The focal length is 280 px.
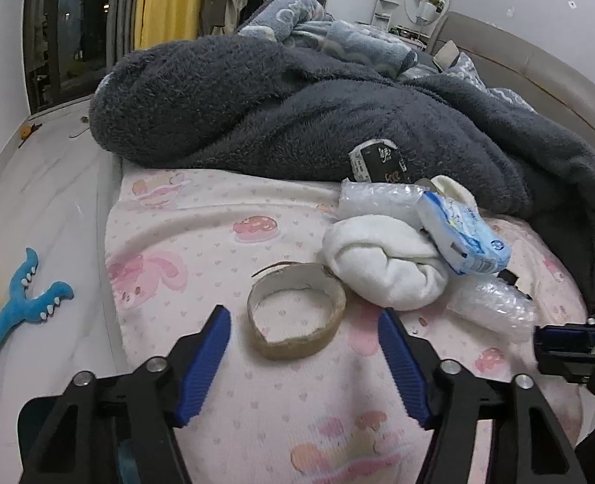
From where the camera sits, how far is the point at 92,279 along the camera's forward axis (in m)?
0.589

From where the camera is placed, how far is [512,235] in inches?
10.02

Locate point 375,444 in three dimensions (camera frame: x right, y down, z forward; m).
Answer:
(0.036, 0.095, 0.100)

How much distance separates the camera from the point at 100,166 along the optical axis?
36.12 inches

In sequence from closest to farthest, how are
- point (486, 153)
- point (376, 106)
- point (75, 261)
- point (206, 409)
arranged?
point (206, 409) → point (376, 106) → point (486, 153) → point (75, 261)

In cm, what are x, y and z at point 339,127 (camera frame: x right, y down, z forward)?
(3.7, -10.2, 22.9)

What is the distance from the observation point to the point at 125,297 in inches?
6.22

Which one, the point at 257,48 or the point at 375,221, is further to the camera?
the point at 257,48

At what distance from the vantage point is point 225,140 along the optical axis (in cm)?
21.5

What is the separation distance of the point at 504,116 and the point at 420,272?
0.343 m

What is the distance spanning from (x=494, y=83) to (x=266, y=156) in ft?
6.003

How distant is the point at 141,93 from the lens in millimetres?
173

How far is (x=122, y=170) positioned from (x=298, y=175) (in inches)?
7.11

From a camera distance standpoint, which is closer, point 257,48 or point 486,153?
point 257,48

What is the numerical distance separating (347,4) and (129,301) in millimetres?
2639

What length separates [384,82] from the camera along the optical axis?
321 mm

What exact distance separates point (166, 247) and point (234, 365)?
0.304 ft

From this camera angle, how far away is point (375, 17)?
184.3cm

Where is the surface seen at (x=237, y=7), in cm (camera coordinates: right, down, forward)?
(-36.5, -139.0, 117.6)

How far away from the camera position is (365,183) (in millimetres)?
187

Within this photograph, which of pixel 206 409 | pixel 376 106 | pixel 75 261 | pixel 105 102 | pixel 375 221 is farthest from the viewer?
pixel 75 261

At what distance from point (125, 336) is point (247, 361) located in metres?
0.094

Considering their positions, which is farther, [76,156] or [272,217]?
[76,156]
